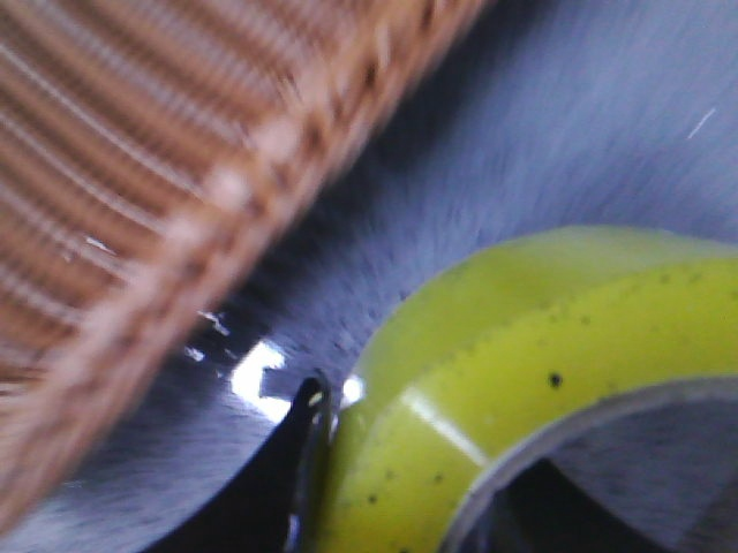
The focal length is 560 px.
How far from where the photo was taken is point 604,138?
18.9cm

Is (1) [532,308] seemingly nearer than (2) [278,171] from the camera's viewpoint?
Yes

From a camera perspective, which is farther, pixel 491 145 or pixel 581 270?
pixel 491 145

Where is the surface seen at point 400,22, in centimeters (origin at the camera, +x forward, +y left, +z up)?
(13.8, -0.7, 5.9)

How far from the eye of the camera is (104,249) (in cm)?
18.2

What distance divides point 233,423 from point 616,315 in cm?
14.8

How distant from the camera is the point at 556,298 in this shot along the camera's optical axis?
0.065 m

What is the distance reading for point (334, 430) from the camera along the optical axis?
91mm

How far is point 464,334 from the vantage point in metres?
0.070

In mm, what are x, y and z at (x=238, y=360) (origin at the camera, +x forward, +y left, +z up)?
(187, 45, -32)

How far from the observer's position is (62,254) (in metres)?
0.181

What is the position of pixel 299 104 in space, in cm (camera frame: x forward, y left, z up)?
(13.3, 1.7, 3.8)

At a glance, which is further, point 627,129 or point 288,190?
point 627,129

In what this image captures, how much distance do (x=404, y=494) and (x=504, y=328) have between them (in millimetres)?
23

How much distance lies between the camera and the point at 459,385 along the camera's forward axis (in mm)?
67

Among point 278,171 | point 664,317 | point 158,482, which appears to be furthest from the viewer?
point 158,482

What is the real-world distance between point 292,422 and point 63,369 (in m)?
0.071

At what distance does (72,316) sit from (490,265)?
148mm

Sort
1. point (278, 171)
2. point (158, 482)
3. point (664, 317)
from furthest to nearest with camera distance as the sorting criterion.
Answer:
point (158, 482) → point (278, 171) → point (664, 317)

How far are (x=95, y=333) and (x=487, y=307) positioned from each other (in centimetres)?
9.8

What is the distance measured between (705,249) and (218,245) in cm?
10.0

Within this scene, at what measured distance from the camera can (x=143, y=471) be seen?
0.184 metres

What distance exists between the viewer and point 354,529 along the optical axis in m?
0.067
